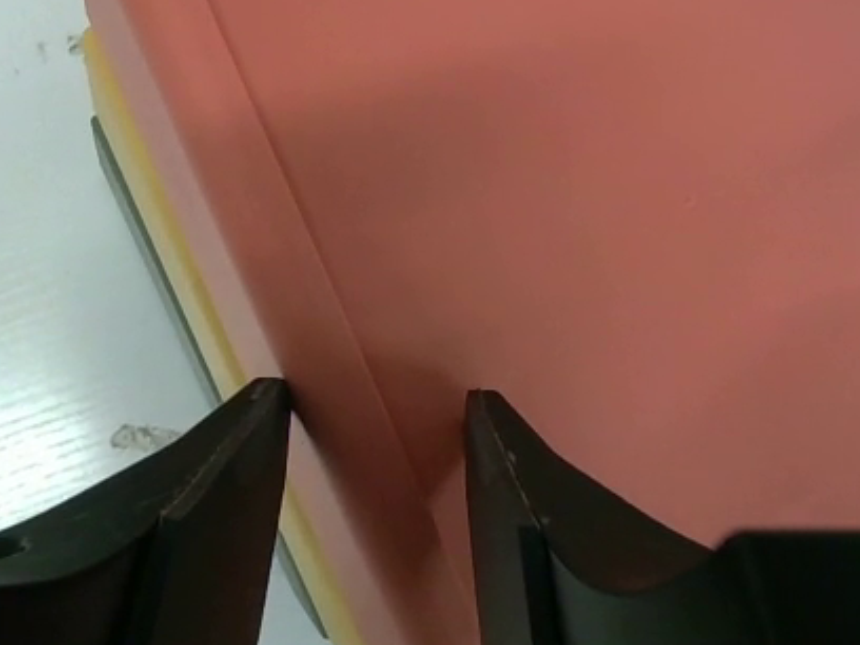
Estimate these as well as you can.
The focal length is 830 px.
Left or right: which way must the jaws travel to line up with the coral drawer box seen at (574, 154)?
Right, as far as I can tell.
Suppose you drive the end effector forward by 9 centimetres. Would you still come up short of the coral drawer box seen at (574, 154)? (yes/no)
no
